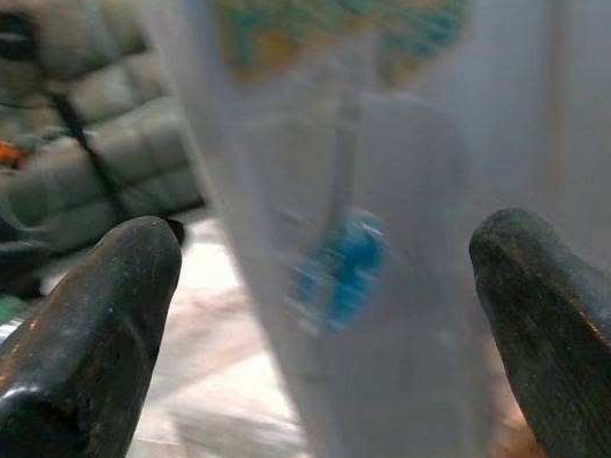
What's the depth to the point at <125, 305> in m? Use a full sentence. From the viewpoint of this photo, the point at <125, 305> is 0.071 meters away.
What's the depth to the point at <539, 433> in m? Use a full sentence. From the viewpoint of this photo, the point at <539, 433> is 0.074 meters away.
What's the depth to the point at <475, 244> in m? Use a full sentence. From the viewpoint of this photo, the point at <475, 244> is 0.096 meters away.
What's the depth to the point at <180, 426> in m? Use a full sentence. From the viewpoint of this photo, the point at <180, 426> is 1.015 meters away.
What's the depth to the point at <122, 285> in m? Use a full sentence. From the viewpoint of this photo, the point at <122, 285> is 0.073 meters away.
